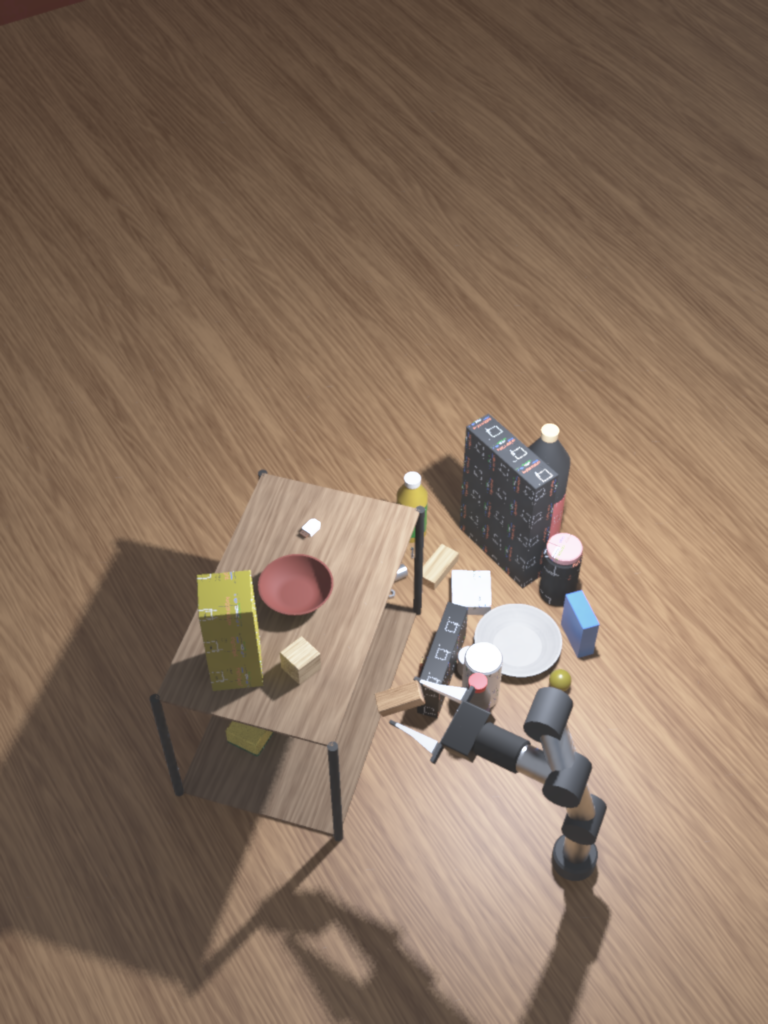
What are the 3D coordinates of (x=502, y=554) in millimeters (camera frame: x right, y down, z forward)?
(222, 80, 2461)

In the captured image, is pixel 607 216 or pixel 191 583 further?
pixel 607 216

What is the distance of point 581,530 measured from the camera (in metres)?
2.553

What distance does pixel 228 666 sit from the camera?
75.97 inches

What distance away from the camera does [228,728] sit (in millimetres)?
2227

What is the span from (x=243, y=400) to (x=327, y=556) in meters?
0.740

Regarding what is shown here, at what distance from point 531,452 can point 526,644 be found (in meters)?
0.355

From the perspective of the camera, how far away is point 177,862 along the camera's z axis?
2.121 metres

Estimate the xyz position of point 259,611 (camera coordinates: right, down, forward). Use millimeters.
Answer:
(-196, 157, 2069)

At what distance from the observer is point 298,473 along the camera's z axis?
104.26 inches

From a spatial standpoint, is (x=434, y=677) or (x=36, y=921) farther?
(x=434, y=677)

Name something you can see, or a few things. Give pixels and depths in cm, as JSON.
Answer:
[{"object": "cube", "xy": [300, 660], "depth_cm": 196.0}]

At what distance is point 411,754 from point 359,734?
0.096 m

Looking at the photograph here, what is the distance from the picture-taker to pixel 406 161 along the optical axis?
130.21 inches

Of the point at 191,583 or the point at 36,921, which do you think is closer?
the point at 36,921

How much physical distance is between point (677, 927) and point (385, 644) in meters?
0.695

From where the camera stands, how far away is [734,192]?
10.575ft

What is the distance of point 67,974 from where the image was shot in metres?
2.007
